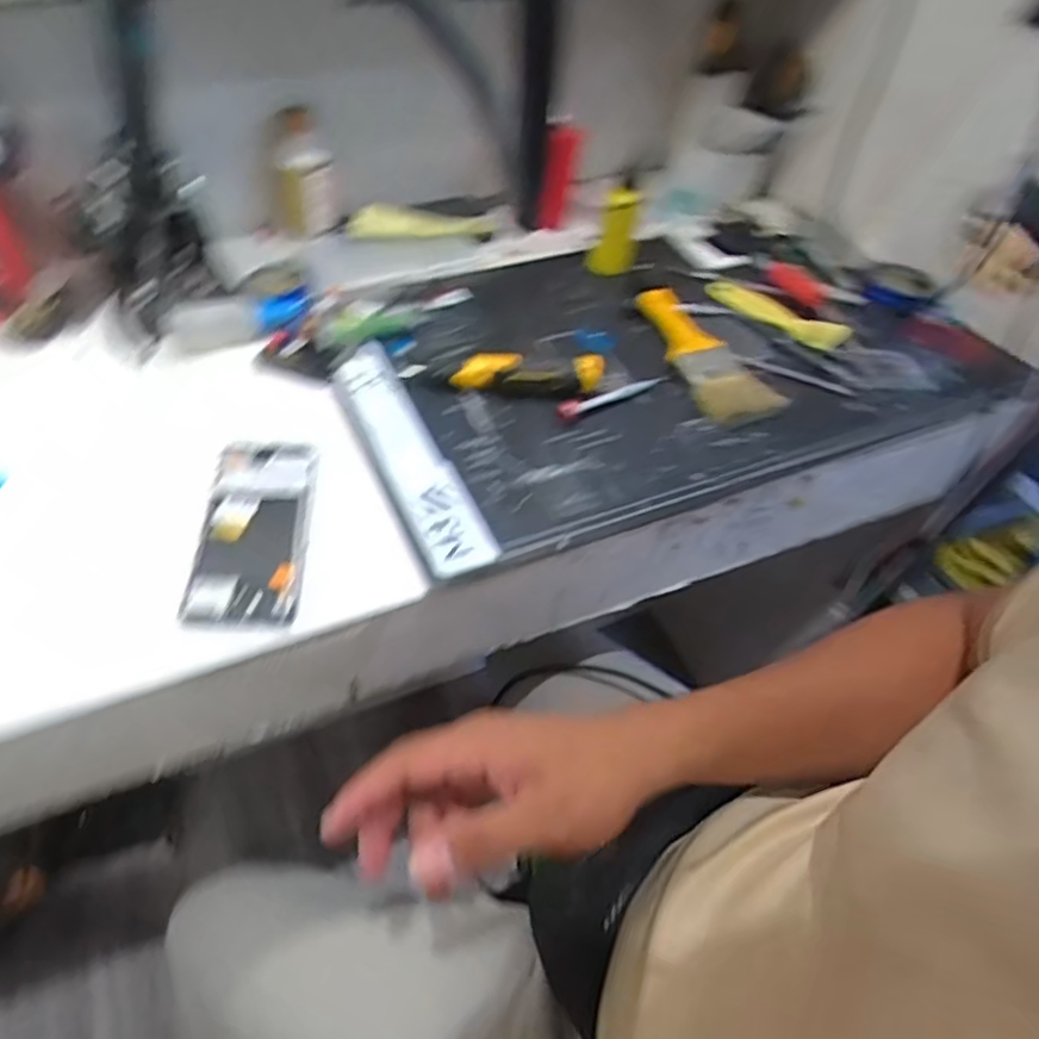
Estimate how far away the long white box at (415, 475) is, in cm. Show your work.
Edge pixels: (352, 354), (471, 571)
Physical size across the line of sight ≈ 19.0 cm
Size in the image = √((471 − 352)² + (571 − 354)²) = 247 px
Focal length ≈ 700 px
Depth = focal length × physical size ÷ size in the image = 700 × 19.0 ÷ 247 = 53.8 cm
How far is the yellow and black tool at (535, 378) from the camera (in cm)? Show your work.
Edge pixels: (449, 375), (603, 376)
Physical size across the line of sight ≈ 12.7 cm
Size in the image = √((603 − 449)² + (376 − 375)²) = 154 px
Depth = focal length × physical size ÷ size in the image = 700 × 12.7 ÷ 154 = 57.7 cm
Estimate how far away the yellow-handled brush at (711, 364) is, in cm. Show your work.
Edge pixels: (636, 296), (765, 415)
Physical size across the line of sight ≈ 15.4 cm
Size in the image = √((765 − 636)² + (415 − 296)²) = 176 px
Depth = focal length × physical size ÷ size in the image = 700 × 15.4 ÷ 176 = 61.2 cm
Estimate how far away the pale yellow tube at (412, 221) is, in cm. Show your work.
Edge pixels: (348, 221), (497, 221)
Physical size across the line of sight ≈ 15.2 cm
Size in the image = 497 − 348 = 149 px
Depth = focal length × physical size ÷ size in the image = 700 × 15.2 ÷ 149 = 71.4 cm
